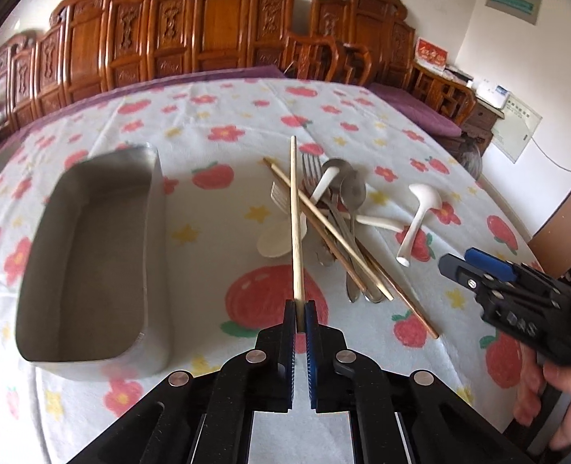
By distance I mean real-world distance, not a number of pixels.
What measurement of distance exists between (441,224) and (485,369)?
0.19 metres

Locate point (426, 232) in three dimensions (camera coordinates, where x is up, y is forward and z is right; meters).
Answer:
(0.001, 0.260, 0.166)

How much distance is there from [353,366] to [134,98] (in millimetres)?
647

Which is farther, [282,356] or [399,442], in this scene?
[282,356]

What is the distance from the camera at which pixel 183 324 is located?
16.4 centimetres

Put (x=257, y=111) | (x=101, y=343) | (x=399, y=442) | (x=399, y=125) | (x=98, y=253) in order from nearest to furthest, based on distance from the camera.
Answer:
(x=399, y=442), (x=101, y=343), (x=98, y=253), (x=257, y=111), (x=399, y=125)

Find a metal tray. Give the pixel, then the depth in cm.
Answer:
(86, 254), 18.5 cm

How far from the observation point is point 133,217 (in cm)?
22.2

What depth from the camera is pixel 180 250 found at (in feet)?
0.68

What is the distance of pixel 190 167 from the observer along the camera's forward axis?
0.28 metres

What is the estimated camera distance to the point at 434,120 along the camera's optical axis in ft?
2.90

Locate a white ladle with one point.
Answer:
(416, 218)

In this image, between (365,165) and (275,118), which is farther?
(275,118)

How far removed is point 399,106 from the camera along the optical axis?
0.85 meters

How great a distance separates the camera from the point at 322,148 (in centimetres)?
34.4

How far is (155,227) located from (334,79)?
76.4 cm

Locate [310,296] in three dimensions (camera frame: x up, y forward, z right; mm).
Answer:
(-51, 192, 19)

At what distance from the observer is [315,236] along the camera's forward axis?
23.5 centimetres

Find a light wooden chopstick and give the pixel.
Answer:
(296, 218)

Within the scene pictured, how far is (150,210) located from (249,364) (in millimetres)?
142
